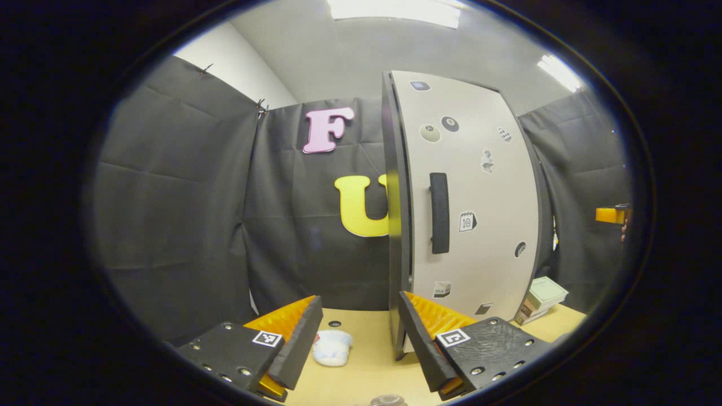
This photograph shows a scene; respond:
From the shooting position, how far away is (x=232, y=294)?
0.619m

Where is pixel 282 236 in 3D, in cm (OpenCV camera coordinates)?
(-38.3, 17.5, 82.8)

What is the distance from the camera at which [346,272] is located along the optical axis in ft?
2.621

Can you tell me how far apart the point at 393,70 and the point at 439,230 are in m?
0.489

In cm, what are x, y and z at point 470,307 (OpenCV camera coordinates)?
(24.0, 24.9, 27.6)

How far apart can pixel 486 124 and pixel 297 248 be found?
913 millimetres

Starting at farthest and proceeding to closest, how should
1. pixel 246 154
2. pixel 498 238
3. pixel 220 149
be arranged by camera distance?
1. pixel 246 154
2. pixel 220 149
3. pixel 498 238

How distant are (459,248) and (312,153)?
862 millimetres

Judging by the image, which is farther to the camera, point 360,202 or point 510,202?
point 360,202

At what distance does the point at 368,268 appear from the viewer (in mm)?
792

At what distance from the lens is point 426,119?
32.7 centimetres

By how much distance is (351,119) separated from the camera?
942 mm

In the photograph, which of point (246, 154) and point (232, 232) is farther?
point (246, 154)

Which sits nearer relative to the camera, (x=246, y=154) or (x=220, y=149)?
(x=220, y=149)

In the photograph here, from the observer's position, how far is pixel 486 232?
28.7 centimetres

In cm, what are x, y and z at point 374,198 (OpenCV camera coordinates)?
(6.9, -3.6, 83.6)

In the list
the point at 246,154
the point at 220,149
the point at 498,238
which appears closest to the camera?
the point at 498,238

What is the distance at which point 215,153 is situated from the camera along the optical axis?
0.662 metres

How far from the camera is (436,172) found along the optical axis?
0.313 meters

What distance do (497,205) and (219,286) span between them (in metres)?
1.066

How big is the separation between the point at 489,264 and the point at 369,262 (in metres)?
0.584

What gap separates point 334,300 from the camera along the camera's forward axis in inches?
31.28

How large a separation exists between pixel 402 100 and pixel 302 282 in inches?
36.90
